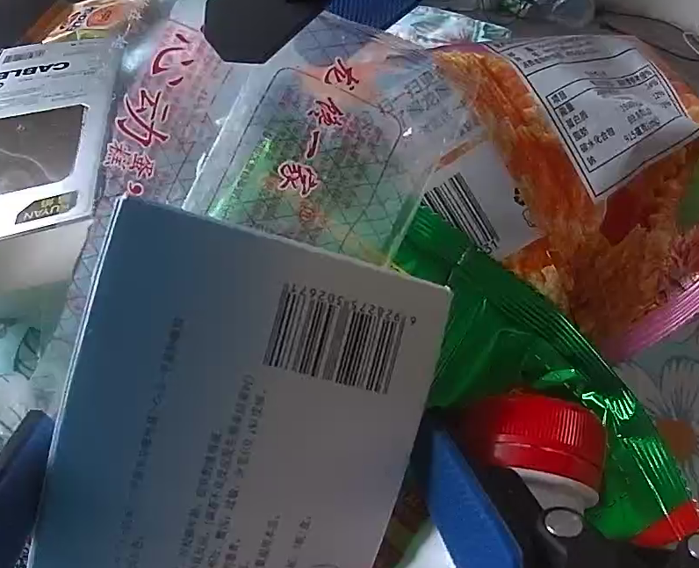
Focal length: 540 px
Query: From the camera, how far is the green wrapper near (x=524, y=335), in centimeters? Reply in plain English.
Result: The distance between the lens and the green wrapper near (x=524, y=335) is 15.0 centimeters.
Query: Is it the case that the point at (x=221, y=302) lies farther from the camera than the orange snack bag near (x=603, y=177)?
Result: no
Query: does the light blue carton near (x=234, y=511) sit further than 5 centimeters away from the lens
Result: yes
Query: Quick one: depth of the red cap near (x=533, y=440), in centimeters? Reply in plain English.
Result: The red cap near (x=533, y=440) appears at a camera distance of 11.1 centimeters.
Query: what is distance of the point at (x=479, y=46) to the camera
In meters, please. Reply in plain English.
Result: Relative to the camera, the point at (x=479, y=46) sits at a depth of 0.148 meters.
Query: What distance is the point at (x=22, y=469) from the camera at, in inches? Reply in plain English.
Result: The point at (x=22, y=469) is at a depth of 3.1 inches.
